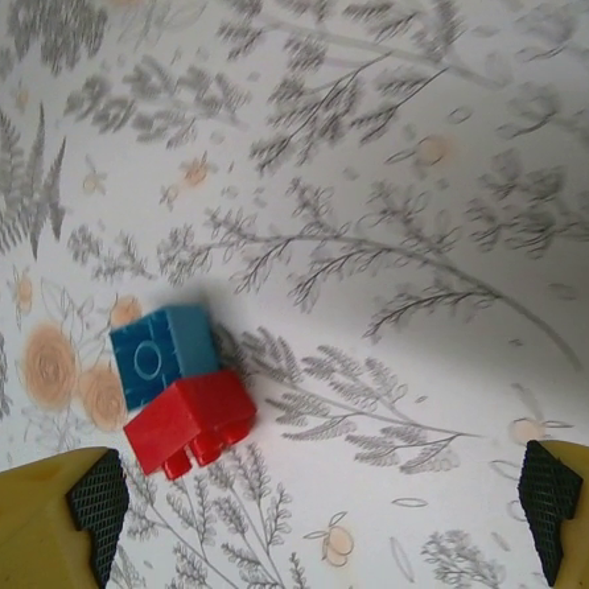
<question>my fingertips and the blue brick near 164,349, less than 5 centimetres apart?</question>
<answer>no</answer>
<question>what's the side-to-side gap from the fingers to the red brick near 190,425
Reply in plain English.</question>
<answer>The TCP must translate sideways to align with the red brick near 190,425, by 4.1 centimetres to the left.</answer>
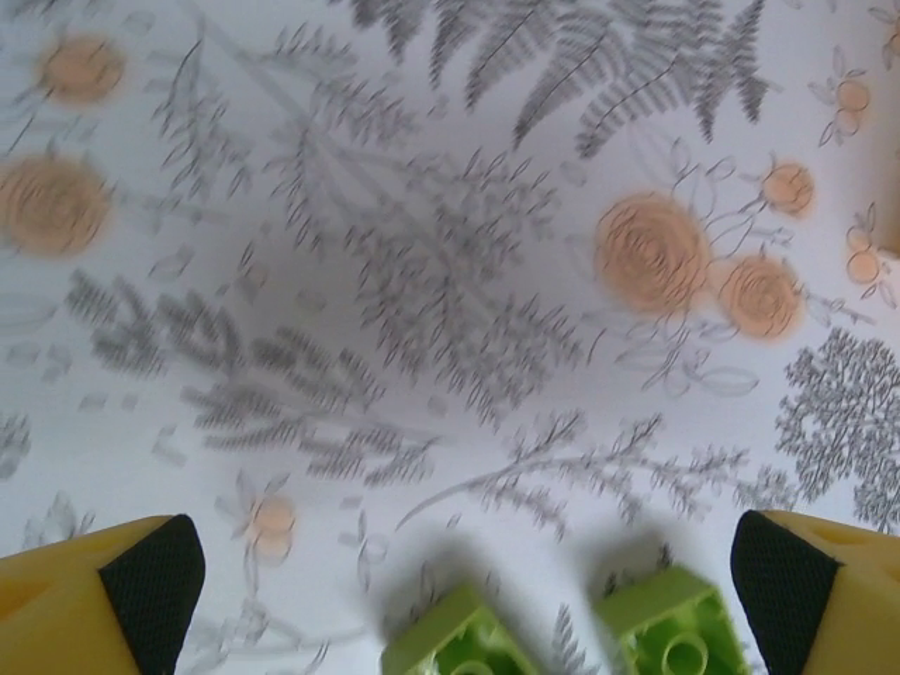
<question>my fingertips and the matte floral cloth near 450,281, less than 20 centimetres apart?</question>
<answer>yes</answer>
